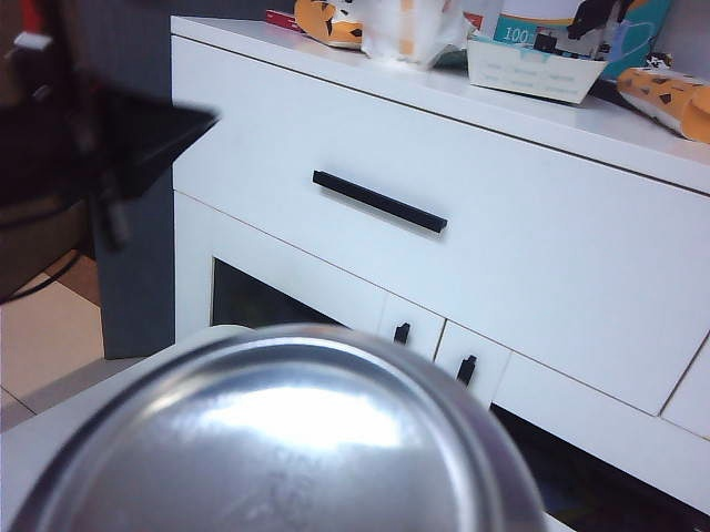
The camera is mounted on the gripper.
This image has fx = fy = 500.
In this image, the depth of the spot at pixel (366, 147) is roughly 48 centimeters.
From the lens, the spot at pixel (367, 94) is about 45 centimeters away.
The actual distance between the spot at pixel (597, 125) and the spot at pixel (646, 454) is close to 29 centimeters.
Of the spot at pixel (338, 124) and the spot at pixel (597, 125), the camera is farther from the spot at pixel (338, 124).
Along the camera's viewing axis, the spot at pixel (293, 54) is 48 centimeters out.
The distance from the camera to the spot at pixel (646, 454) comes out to 45 centimeters.
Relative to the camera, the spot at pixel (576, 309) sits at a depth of 43 centimeters.
